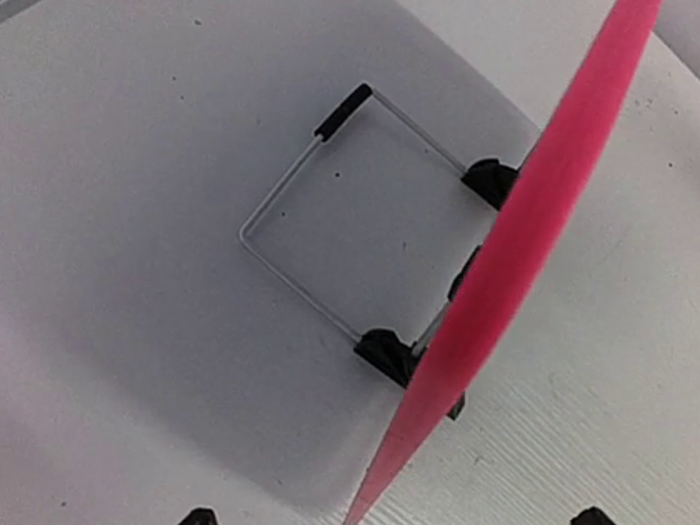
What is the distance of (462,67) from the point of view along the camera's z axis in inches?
18.08

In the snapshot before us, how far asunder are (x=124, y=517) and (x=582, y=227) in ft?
1.278

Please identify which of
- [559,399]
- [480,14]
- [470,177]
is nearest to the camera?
[559,399]

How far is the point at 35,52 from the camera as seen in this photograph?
35.0cm

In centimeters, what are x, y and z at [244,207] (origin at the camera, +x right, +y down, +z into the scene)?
(-6.7, -3.5, 35.5)

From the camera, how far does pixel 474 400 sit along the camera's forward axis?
13.88 inches

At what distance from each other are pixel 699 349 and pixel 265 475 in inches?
14.85

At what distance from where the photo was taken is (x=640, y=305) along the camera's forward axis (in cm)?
42.4

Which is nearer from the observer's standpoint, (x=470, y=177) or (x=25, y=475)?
(x=25, y=475)

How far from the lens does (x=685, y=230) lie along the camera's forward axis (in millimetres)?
477

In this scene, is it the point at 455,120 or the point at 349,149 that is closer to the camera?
the point at 349,149

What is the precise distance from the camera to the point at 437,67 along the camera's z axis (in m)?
0.451

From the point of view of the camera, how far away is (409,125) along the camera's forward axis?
418 mm

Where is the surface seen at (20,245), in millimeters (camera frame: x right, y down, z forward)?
(-198, -9, 303)

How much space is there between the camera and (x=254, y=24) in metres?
0.412

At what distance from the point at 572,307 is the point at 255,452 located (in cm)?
25.1

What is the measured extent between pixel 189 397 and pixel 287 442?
2.39 inches
